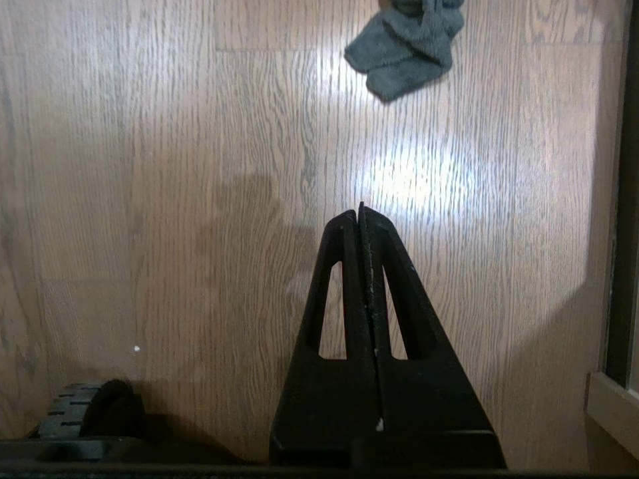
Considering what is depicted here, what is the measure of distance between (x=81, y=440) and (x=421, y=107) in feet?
1.75

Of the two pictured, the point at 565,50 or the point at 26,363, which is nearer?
the point at 565,50

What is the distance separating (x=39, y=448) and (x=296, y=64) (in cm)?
50.2

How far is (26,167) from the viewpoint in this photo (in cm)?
56.7

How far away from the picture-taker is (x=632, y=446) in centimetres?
48.5

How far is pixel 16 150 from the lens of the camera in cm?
56.5

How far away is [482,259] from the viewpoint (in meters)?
0.56

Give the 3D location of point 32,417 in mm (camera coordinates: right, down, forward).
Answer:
(-414, 257, 605)

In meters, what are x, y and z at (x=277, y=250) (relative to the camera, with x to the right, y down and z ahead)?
(-0.059, 0.014, 0.569)

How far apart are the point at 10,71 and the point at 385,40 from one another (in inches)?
19.29

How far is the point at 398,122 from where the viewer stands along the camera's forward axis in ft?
1.80

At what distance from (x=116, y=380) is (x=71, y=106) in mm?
366

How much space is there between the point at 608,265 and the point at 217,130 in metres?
0.55

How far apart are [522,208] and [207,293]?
0.44 metres

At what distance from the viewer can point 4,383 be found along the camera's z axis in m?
0.60

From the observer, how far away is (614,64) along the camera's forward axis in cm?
53.9

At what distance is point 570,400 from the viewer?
588 millimetres

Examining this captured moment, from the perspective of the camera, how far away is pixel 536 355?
1.904 feet

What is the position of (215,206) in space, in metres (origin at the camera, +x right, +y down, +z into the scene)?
(-0.140, -0.045, 0.565)
